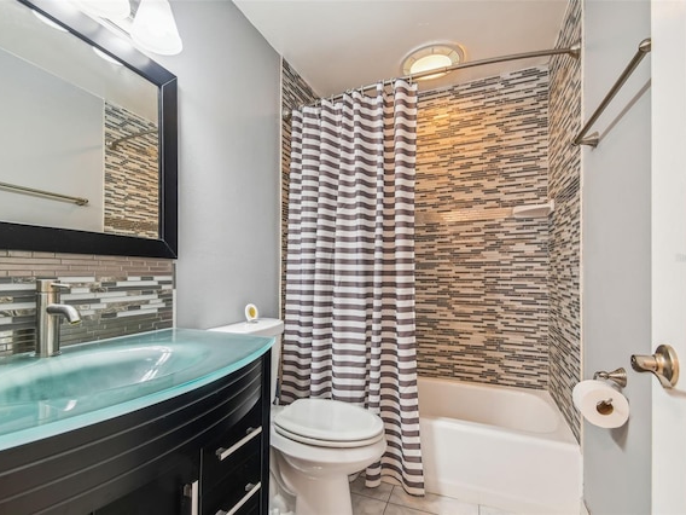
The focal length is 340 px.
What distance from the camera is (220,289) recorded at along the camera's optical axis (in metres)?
1.59

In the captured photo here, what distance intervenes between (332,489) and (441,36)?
2322mm

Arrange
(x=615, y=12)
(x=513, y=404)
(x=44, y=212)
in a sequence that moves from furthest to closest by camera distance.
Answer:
(x=513, y=404) → (x=615, y=12) → (x=44, y=212)

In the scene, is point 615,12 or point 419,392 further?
point 419,392

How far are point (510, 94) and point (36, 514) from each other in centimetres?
278

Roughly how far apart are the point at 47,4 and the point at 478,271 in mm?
2406

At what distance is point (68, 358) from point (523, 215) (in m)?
2.29

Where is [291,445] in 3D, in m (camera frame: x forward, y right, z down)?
(1.37, -0.21, 0.75)

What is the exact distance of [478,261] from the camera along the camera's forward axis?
2354mm

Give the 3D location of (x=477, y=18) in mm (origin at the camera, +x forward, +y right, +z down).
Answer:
(1784, 690, -1227)

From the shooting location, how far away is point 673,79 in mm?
660

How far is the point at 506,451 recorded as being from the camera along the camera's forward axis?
63.9 inches

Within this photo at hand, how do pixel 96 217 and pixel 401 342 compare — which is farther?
pixel 401 342

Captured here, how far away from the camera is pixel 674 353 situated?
0.63 m

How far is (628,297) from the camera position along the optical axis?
1.08 m

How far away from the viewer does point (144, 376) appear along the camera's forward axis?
846 mm

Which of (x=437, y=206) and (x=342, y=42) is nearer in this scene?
(x=342, y=42)

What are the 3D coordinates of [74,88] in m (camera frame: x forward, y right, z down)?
(1.04, -0.84, -0.53)

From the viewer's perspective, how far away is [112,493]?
0.57 m

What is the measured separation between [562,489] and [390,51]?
2394 mm

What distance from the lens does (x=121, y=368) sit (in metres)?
0.92

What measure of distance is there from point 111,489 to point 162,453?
0.09 m

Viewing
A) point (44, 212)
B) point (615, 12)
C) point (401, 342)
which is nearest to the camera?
point (44, 212)
